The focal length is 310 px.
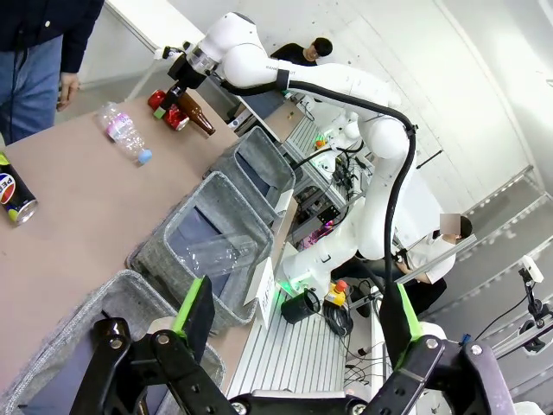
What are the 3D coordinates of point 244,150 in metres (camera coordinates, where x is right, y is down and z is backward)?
(-0.111, -0.216, -0.891)

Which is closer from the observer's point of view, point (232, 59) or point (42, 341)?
point (42, 341)

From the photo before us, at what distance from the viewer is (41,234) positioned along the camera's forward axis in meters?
0.375

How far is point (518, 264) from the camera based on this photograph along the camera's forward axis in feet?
7.606

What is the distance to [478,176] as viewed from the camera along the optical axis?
3.112 metres

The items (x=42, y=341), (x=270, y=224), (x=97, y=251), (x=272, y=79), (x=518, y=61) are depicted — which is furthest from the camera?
(x=518, y=61)

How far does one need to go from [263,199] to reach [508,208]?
3.323 metres

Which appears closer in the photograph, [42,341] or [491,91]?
[42,341]

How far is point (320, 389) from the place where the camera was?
85.4 cm

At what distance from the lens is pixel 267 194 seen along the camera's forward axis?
916mm

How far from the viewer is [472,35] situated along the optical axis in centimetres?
232.2

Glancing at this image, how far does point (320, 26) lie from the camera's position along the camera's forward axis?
2784 mm

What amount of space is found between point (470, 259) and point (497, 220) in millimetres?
578

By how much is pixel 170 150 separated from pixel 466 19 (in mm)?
3149

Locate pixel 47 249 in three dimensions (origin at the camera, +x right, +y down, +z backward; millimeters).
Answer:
(-351, 38, -371)

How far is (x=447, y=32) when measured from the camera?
2464 mm

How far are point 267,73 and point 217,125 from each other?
46.5 centimetres
